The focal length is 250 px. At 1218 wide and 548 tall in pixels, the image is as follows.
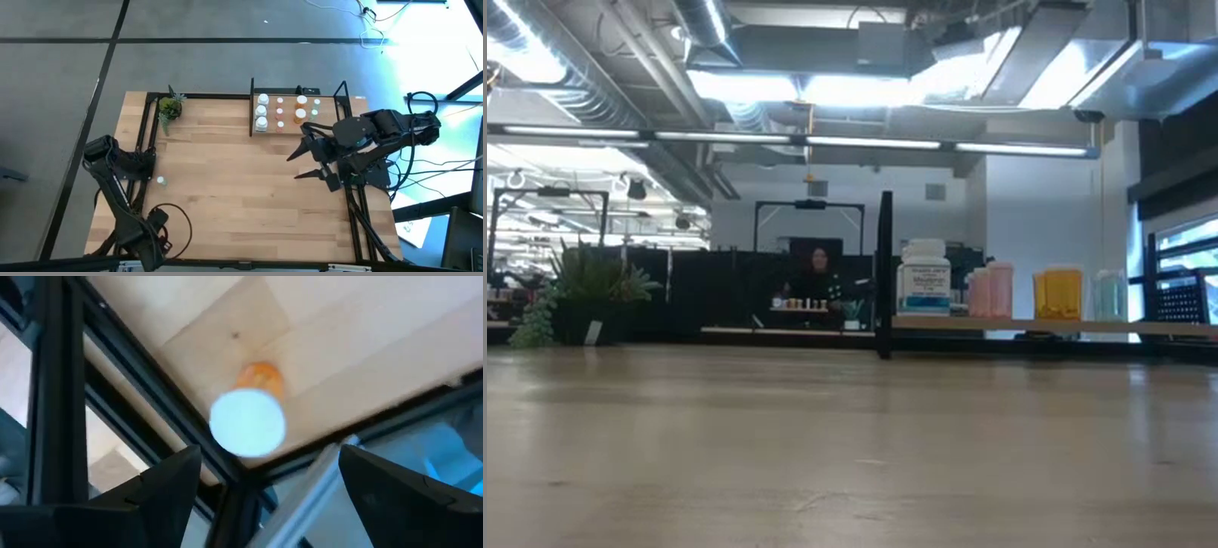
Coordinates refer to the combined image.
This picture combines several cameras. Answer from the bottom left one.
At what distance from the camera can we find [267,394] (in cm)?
13.3

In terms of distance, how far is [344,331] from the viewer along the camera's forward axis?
0.558 ft

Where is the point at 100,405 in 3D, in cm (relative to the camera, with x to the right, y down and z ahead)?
(-12.7, -0.8, 21.5)

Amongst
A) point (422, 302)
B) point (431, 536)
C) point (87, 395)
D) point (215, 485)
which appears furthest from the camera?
point (215, 485)

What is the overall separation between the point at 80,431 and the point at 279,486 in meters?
0.180

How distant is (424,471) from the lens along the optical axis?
0.217 metres

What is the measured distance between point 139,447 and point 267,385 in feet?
0.464

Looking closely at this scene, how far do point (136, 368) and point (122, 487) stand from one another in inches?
5.84

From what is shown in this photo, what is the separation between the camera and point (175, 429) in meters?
0.217

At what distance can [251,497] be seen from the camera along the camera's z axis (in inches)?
9.00

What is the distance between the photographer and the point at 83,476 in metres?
0.120

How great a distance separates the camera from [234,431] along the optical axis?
5.74 inches

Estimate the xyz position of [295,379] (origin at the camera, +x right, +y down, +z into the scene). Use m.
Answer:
(0.040, -0.028, 0.194)

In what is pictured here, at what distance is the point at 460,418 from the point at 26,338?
0.303 metres

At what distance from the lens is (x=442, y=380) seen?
0.576 feet

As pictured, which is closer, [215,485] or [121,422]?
[121,422]

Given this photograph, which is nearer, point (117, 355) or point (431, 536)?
point (431, 536)

